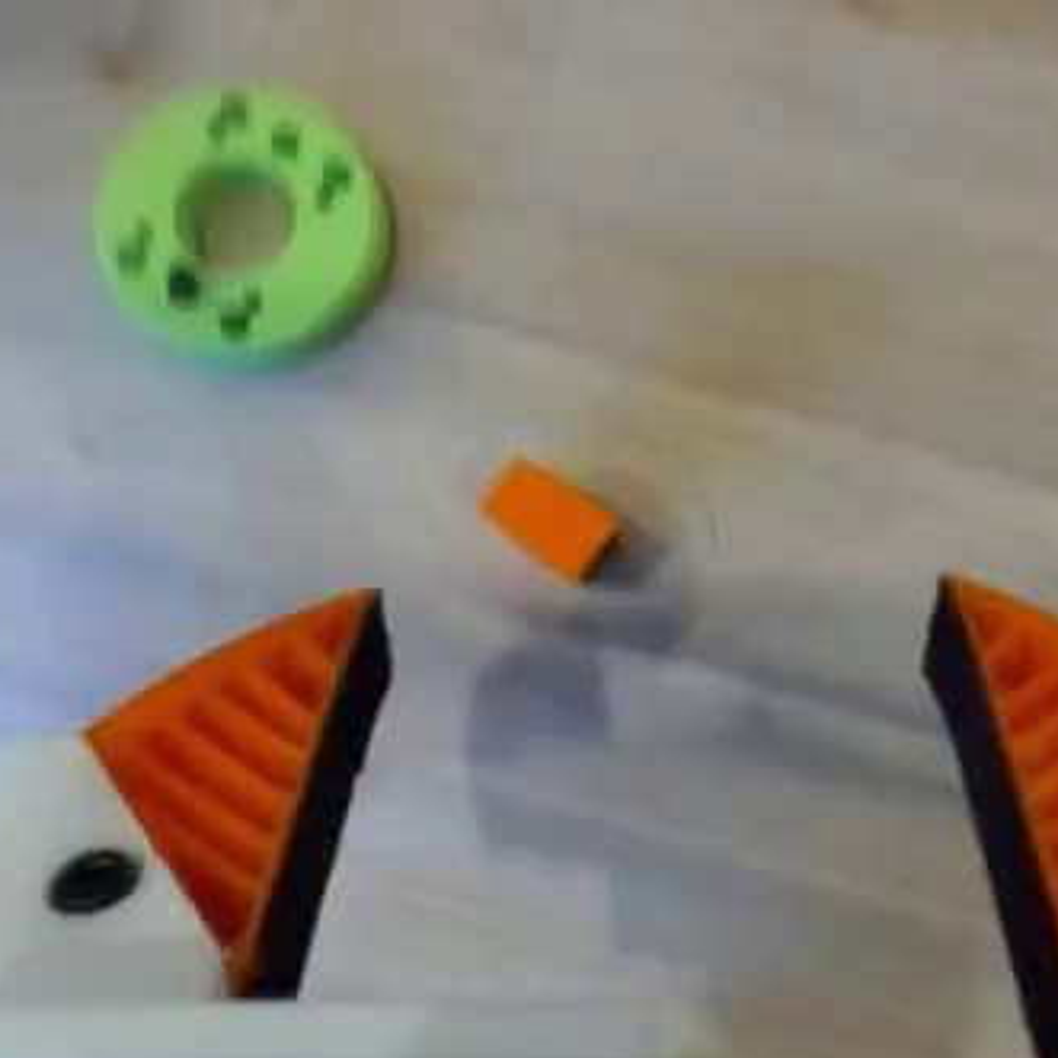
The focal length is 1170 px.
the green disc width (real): 91 millimeters
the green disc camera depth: 365 millimeters
